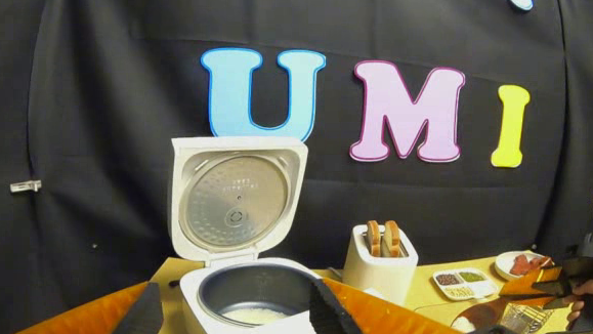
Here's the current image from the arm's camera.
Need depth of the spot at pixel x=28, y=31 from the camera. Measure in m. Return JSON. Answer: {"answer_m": 0.600}
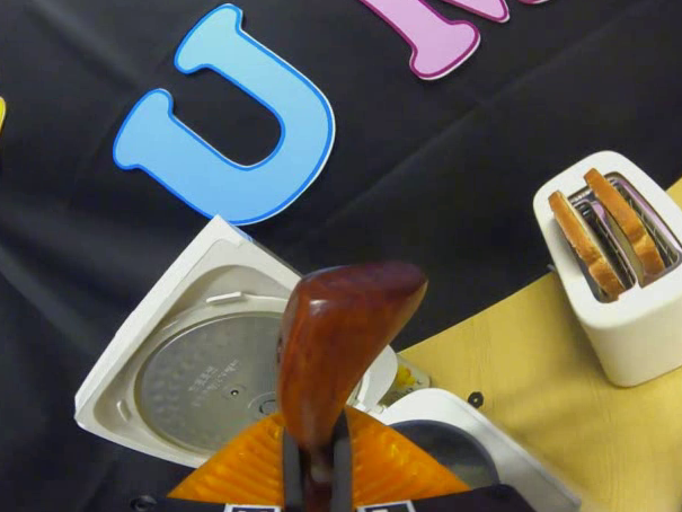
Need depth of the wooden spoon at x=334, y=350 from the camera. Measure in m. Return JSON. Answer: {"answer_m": 0.086}
